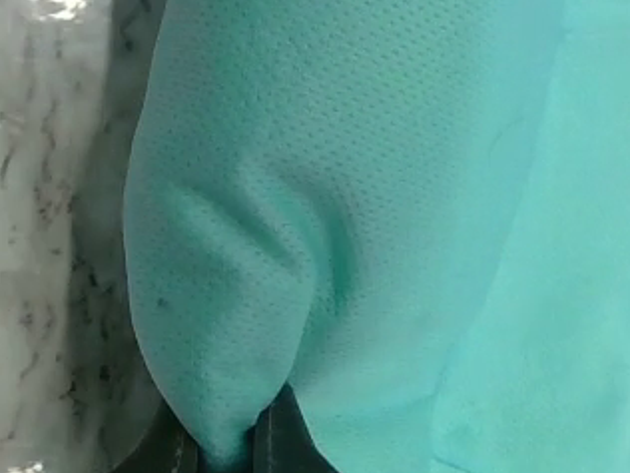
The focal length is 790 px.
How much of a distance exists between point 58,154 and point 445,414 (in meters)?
0.102

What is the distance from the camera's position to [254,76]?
11.1 centimetres

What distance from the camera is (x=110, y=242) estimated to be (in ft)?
0.492

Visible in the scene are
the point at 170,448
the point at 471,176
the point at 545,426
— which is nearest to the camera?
the point at 170,448

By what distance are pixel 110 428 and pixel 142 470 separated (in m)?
0.063

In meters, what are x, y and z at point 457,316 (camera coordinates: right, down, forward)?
(0.026, 0.015, 0.144)

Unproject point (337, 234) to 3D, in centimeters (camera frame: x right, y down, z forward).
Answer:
(0.3, 0.0, 12.0)

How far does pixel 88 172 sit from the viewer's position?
0.478 ft

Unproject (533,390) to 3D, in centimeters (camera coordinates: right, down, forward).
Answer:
(5.2, 3.7, 18.7)

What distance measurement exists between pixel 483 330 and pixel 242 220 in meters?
0.083

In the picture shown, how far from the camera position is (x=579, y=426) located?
0.637ft

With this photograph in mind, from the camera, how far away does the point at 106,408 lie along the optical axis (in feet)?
0.509

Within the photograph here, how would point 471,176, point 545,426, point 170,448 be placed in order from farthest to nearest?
point 545,426 > point 471,176 > point 170,448

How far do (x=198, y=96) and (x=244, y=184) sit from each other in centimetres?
1.4

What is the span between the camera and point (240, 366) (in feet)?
0.382

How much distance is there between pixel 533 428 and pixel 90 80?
12.9 cm

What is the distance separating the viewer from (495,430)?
18.6 cm

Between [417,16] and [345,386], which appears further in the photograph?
[345,386]

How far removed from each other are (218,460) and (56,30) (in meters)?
0.081

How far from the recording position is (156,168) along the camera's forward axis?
0.115 meters

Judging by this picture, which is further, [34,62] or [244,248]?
[34,62]

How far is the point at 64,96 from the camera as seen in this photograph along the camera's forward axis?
0.142 m

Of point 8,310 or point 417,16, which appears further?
point 8,310
